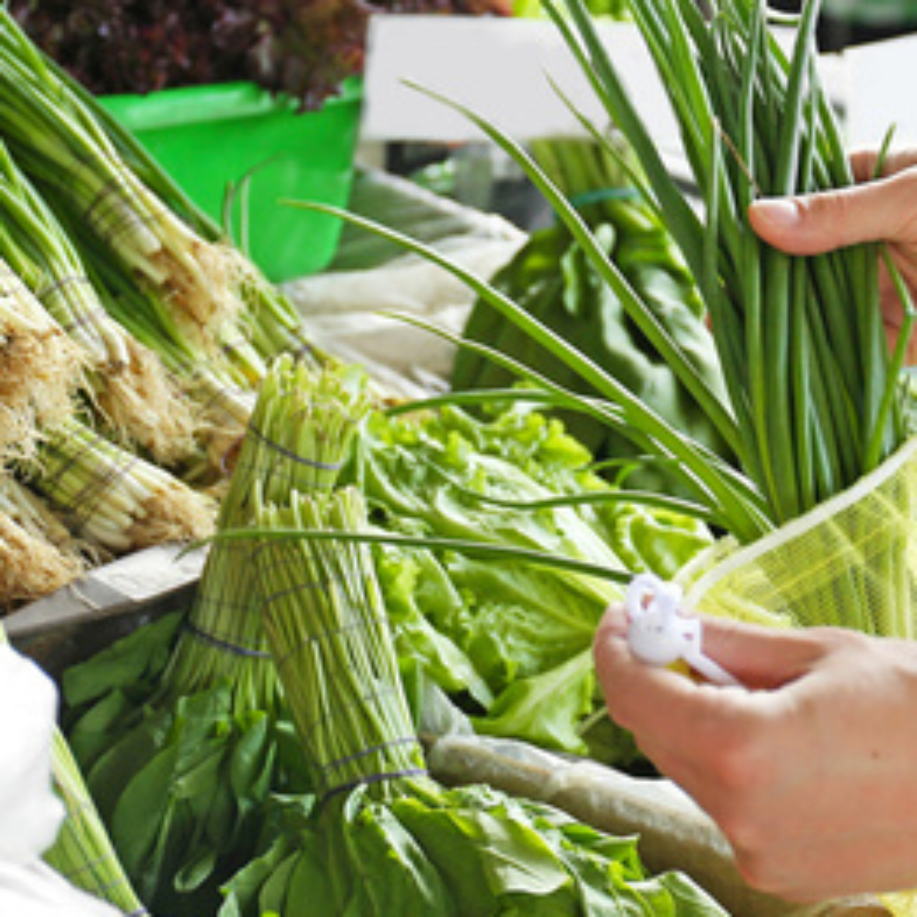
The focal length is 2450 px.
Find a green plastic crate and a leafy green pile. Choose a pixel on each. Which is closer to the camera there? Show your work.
Green plastic crate: at (253, 162), depth ≈ 134.4 cm
Leafy green pile: at (474, 901), depth ≈ 85.8 cm
Depths: 85.8 < 134.4
Closer: leafy green pile
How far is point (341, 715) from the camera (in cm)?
90.3
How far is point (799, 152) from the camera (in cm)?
91.6
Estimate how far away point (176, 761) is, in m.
0.923
